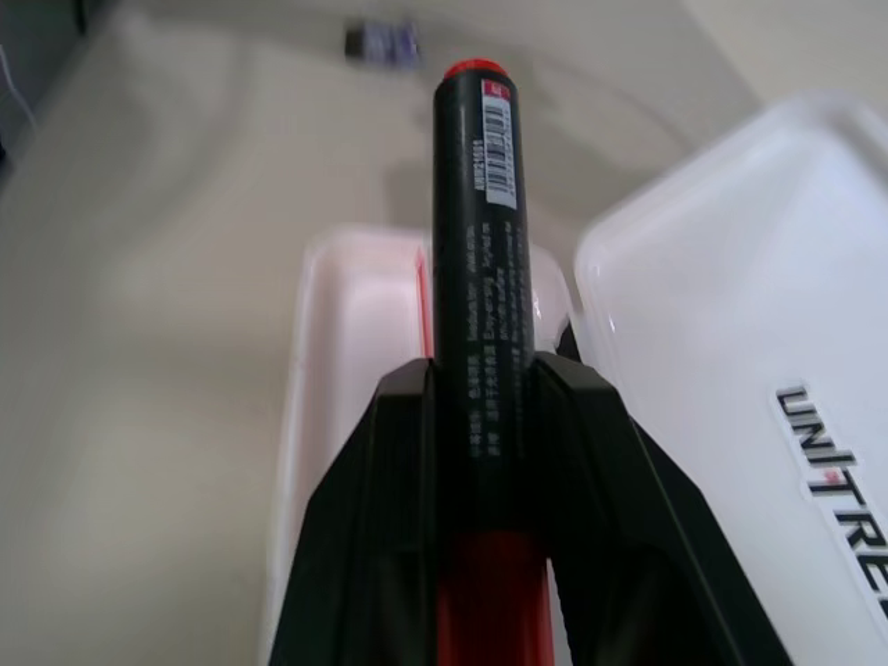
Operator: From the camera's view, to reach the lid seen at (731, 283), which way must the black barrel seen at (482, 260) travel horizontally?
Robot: Right
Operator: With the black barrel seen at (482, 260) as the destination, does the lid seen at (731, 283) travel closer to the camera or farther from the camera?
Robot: Closer
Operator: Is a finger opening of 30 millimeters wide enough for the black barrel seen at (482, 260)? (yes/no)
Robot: Yes
